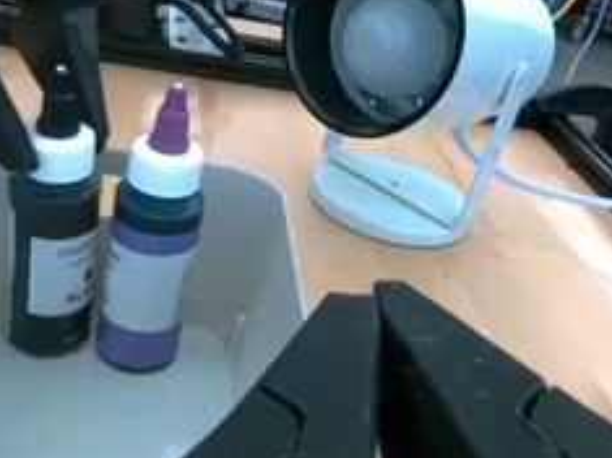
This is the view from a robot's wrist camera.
Question: camera to the lamp at (417, 37) distance pls
In millimetres, please.
Answer: 452 millimeters

Question: What's your best estimate of how long the bottle at (157, 206) is (millimetres)?
Answer: 118 millimeters

Question: Judging by the image, how wide do you think the bottle at (157, 206) is (millimetres)?
Answer: 31 millimeters

Question: The bottle at (157, 206) is how far from the camera (millimetres)?
Answer: 312 millimeters

